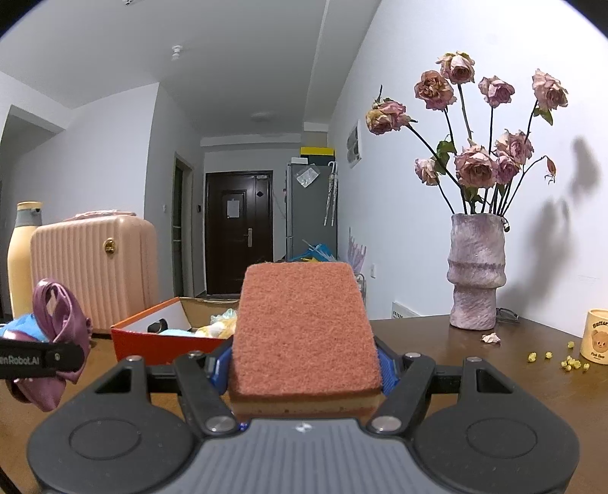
Point to any box, then give the depth in feet. -> [151, 338], 1.0 ft
